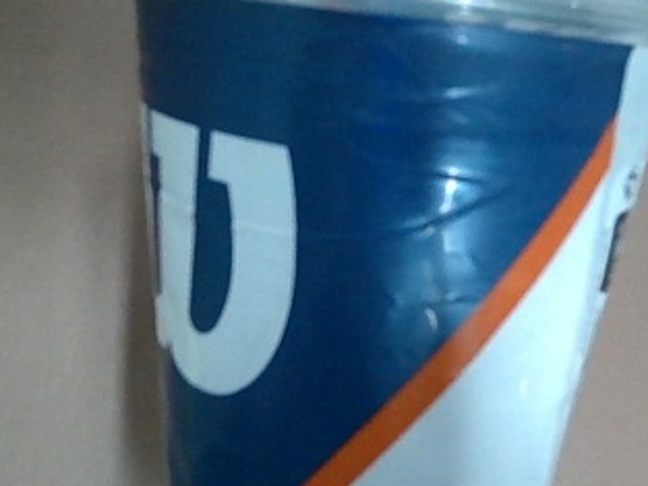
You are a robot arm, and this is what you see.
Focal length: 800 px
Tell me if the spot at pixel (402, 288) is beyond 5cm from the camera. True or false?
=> True.
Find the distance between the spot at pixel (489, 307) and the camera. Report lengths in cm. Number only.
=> 9.3
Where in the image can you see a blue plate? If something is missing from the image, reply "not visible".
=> not visible
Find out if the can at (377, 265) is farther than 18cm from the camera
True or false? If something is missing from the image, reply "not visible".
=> False.
